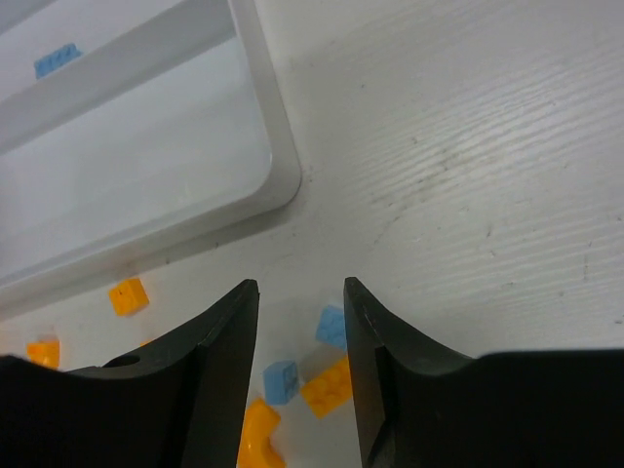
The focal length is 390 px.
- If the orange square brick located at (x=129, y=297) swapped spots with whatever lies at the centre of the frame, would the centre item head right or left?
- Left
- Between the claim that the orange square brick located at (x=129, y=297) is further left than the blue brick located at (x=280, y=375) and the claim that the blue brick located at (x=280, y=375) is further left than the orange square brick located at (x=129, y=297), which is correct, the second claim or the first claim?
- The first claim
